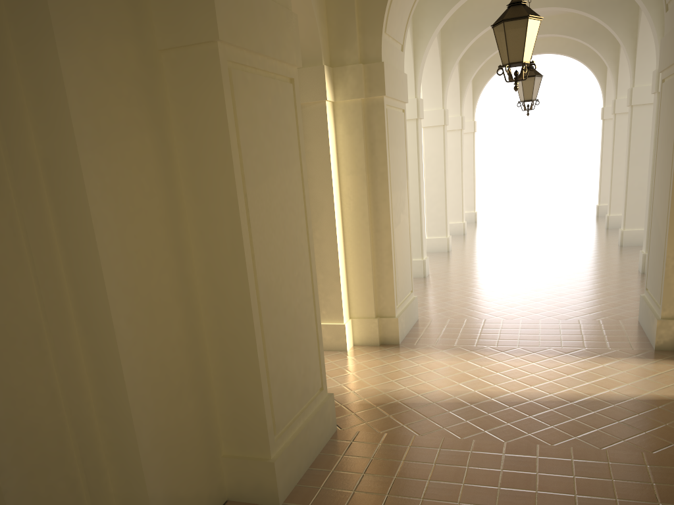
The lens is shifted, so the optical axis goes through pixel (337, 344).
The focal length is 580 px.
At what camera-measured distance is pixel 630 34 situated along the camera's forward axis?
14.2 m

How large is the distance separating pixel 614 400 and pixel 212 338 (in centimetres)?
445

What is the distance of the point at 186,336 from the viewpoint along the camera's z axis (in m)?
4.40

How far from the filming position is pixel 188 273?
14.4 feet

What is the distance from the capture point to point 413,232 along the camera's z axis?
1356cm

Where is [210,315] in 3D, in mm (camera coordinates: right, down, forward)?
(-1004, -231, 4565)

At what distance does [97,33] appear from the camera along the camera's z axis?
11.3 feet

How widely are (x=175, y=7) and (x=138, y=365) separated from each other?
2.42 metres

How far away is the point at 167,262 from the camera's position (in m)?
4.15

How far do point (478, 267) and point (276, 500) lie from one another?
10930 mm

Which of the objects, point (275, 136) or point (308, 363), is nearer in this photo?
point (275, 136)

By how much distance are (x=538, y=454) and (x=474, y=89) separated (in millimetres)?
20809

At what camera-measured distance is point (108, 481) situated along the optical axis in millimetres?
4061

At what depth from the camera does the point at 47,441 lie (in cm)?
359

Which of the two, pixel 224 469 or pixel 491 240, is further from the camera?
pixel 491 240

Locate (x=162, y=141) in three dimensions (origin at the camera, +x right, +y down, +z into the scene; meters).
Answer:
(-1.23, -1.43, 4.06)

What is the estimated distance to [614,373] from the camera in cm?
709

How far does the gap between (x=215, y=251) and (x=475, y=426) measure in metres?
3.27

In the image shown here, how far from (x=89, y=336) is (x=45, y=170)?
3.41 ft

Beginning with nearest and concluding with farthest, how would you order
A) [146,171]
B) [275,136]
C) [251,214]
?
1. [146,171]
2. [251,214]
3. [275,136]

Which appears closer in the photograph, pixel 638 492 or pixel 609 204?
pixel 638 492

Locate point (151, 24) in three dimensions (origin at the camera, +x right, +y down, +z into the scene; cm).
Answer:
(-126, -218, 392)

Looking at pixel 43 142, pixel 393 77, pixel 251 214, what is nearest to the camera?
pixel 43 142
